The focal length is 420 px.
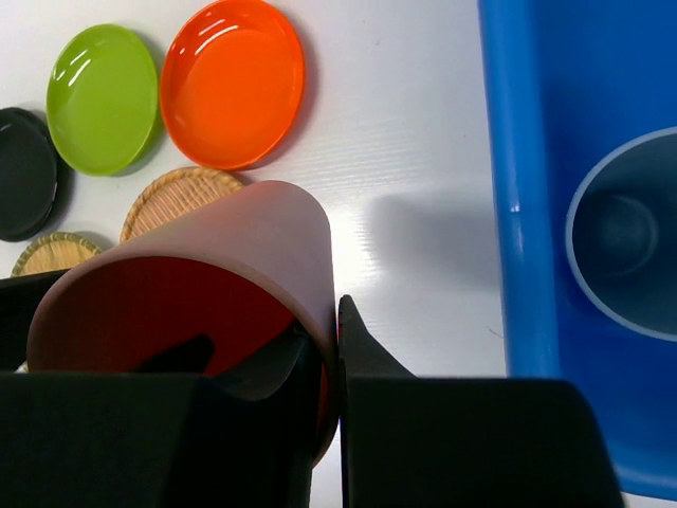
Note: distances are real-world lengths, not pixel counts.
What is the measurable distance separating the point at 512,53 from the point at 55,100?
47.0cm

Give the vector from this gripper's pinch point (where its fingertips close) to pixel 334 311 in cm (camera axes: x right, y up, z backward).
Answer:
(0.2, 0.0, 1.8)

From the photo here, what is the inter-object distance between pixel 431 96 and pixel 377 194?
0.283 ft

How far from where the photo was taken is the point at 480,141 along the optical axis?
312 mm

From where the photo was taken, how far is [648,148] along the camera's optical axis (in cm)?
17.8

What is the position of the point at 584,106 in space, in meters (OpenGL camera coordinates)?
(0.164, 0.100, -0.284)

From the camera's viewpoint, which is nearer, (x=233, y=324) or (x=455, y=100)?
(x=233, y=324)

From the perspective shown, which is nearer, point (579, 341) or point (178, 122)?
point (579, 341)

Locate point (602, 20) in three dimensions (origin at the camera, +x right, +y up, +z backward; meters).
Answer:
(0.174, 0.157, -0.280)

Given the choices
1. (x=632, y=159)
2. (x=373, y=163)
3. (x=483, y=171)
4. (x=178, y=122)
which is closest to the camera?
(x=632, y=159)

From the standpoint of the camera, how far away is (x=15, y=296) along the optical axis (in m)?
0.12

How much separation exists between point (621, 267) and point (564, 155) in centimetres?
8.6

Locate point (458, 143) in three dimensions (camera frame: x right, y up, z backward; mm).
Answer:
(85, 82, -317)

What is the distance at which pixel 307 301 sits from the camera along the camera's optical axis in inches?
4.21

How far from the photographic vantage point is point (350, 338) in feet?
0.33

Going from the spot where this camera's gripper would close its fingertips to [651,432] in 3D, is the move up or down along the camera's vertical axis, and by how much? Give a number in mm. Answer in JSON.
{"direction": "down", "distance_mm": 60}

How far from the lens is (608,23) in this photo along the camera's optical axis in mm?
279

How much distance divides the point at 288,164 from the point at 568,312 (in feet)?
0.82

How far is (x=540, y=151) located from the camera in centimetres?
17.0

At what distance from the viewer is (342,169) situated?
0.35m

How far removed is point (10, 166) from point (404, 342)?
0.48m

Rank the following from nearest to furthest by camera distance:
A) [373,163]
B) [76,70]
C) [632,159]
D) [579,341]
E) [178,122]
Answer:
1. [632,159]
2. [579,341]
3. [373,163]
4. [178,122]
5. [76,70]

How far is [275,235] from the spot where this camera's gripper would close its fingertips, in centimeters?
3.5

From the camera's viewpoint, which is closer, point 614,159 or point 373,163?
point 614,159

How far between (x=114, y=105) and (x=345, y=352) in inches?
17.31

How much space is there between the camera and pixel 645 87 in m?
0.27

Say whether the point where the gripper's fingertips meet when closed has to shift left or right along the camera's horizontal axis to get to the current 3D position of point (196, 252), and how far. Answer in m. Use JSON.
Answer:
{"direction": "left", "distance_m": 0.029}
